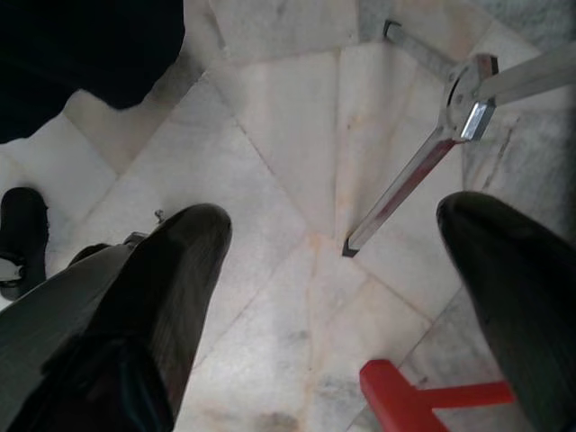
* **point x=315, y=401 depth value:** 70.9 cm
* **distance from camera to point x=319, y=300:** 68.7 cm
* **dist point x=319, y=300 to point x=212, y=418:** 30.6 cm
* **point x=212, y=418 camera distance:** 69.1 cm
